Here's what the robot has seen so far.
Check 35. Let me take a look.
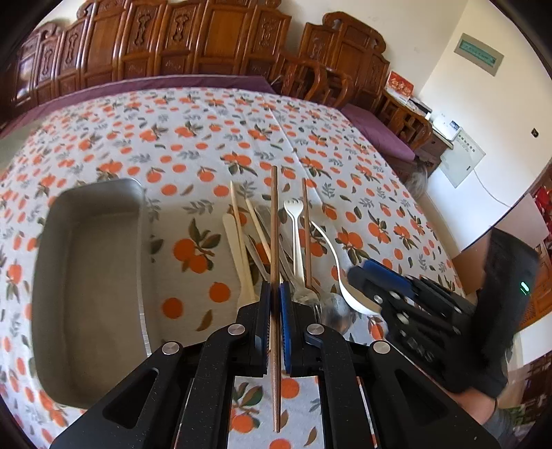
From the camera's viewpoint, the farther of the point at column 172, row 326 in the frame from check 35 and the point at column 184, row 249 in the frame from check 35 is the point at column 184, row 249 in the frame from check 35.
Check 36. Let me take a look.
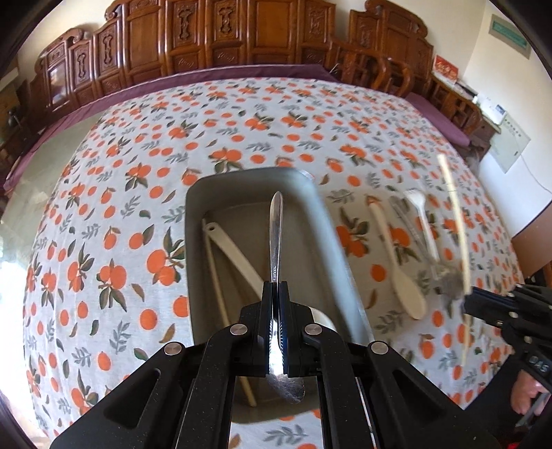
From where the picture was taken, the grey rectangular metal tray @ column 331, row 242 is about 18 cm away.
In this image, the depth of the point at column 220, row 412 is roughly 4 cm.
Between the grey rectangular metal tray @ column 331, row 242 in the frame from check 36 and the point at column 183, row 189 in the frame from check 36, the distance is 20 cm.
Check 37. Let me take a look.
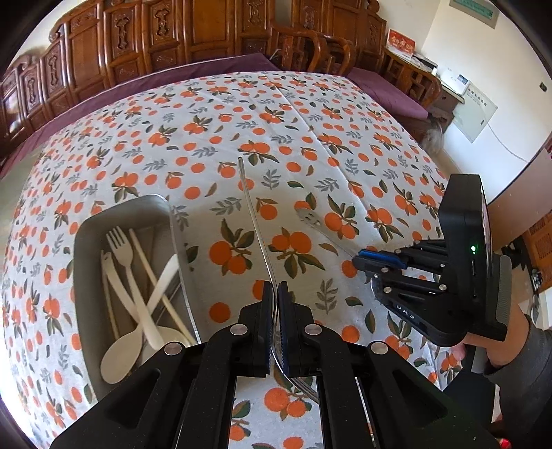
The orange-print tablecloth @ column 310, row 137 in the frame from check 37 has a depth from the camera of 34 cm.
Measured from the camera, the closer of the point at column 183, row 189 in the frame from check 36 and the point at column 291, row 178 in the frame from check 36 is the point at column 291, row 178 in the frame from check 36.
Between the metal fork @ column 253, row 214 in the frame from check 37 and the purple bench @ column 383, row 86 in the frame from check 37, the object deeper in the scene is the purple bench.
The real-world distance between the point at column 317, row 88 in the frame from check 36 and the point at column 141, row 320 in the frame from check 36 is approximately 61 cm.
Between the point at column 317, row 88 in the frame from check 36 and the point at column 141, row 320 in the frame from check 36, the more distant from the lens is the point at column 317, row 88 in the frame from check 36.
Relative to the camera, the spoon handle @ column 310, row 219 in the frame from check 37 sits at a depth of 26 cm.
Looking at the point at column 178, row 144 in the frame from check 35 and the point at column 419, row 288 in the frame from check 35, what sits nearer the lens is the point at column 419, row 288 in the frame from check 35.
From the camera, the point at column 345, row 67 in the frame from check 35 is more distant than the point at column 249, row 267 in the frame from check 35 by 80 cm.
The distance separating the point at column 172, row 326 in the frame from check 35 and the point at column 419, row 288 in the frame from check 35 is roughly 23 cm.
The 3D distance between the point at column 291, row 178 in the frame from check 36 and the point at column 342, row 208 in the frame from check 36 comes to 8 cm.
